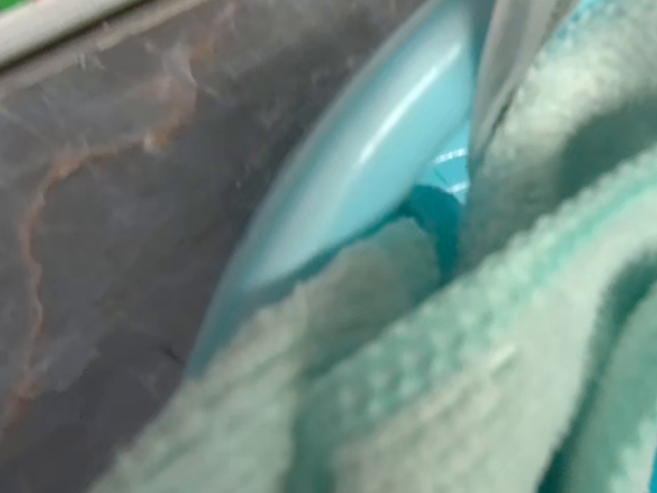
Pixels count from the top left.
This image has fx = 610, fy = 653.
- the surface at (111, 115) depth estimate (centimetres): 21.1
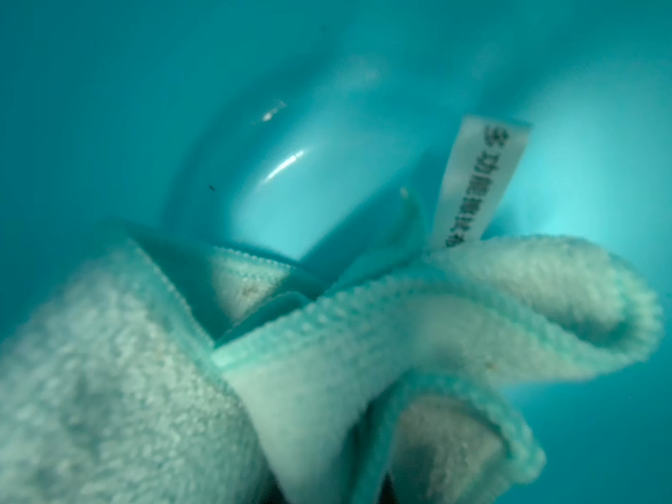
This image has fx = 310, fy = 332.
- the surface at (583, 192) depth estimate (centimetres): 8.4
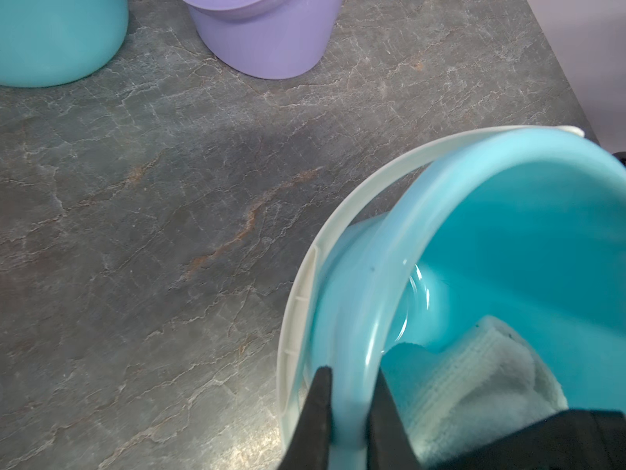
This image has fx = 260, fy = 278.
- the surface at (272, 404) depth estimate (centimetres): 25.4
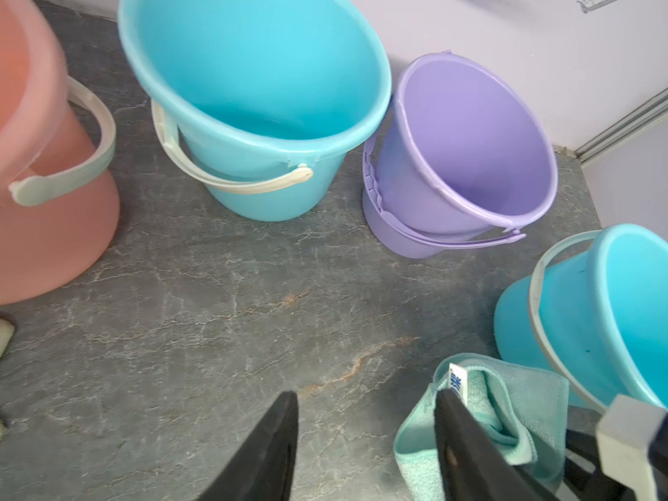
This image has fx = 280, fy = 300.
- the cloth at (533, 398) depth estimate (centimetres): 21.6
